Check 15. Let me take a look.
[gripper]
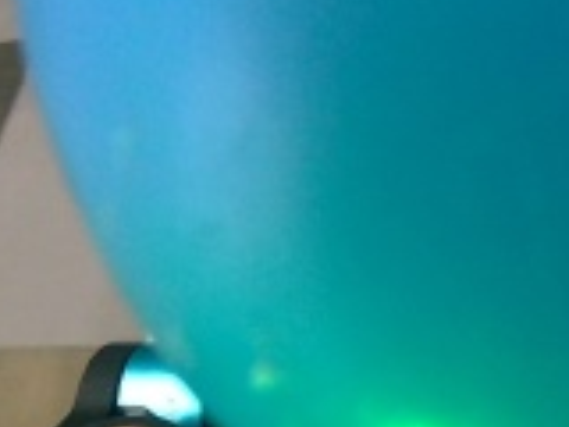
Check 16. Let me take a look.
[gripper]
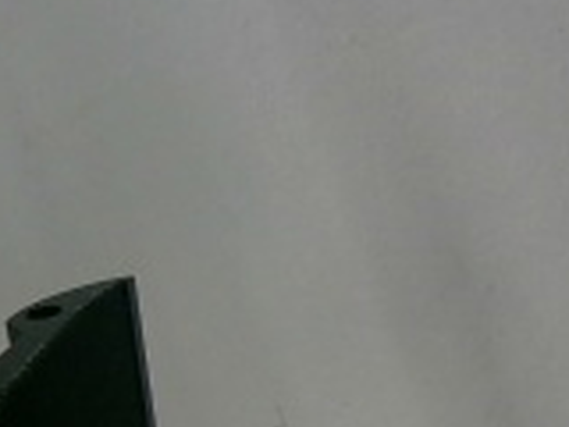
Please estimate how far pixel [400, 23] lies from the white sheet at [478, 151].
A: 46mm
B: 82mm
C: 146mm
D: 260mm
A
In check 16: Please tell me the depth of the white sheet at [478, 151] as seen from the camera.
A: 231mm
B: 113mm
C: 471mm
A
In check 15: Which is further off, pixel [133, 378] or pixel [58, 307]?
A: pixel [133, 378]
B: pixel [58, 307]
B
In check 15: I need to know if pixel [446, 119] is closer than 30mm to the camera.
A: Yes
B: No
B
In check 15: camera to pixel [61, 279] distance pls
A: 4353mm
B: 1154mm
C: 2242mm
B
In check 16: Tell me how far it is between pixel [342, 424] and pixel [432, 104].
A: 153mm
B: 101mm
B
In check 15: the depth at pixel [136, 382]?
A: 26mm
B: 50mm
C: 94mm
C
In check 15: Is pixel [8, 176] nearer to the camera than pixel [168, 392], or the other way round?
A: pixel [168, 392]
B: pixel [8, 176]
A
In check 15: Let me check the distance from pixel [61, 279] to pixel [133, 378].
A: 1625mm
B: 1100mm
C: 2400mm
B
